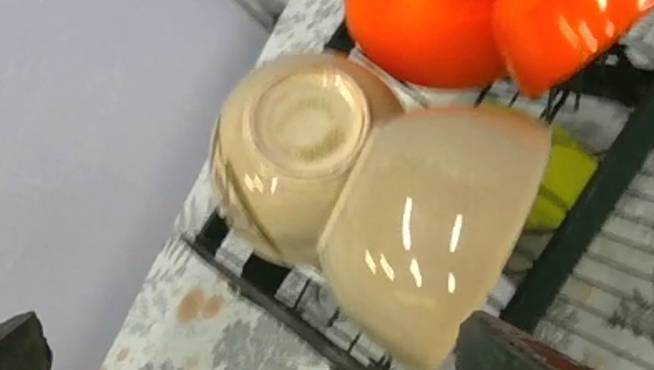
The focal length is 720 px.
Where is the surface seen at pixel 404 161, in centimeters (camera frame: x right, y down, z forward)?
(2.7, -0.8, 26.9)

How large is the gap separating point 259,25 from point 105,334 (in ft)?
1.666

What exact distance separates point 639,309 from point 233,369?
0.385m

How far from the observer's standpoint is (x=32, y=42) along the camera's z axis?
84.9 centimetres

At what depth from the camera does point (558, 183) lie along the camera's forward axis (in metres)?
0.490

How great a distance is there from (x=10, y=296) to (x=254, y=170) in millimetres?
623

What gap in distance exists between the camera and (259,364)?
2.261ft

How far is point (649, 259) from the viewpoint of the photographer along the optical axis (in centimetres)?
51.2

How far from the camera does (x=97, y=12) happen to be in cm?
90.8

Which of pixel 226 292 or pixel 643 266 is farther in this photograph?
pixel 226 292

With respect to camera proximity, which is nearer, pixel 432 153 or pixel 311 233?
pixel 432 153

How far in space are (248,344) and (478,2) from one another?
463mm

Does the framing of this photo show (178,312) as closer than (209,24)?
Yes

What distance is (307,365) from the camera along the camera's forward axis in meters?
0.653

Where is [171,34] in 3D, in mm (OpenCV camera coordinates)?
(-215, -207, 987)

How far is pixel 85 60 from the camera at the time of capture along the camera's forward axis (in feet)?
2.950

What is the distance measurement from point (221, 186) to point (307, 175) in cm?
4.8

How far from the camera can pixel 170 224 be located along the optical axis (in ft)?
3.262

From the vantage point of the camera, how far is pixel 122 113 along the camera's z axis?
937 mm

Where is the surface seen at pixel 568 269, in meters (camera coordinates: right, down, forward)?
(0.089, 0.032, 0.275)

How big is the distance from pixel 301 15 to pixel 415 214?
2.556 ft

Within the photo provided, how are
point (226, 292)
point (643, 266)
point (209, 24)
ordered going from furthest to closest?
point (209, 24)
point (226, 292)
point (643, 266)

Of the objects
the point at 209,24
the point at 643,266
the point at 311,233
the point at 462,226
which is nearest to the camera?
the point at 462,226
